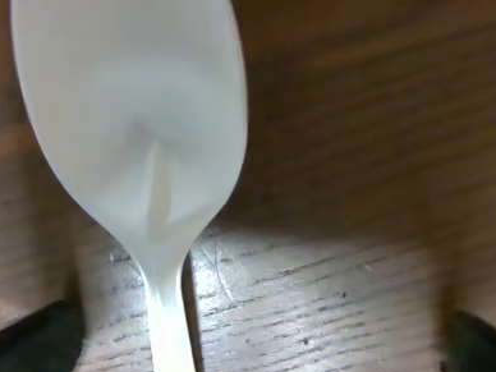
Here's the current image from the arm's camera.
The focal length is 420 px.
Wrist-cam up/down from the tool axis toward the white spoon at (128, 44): up
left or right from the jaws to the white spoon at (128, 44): left
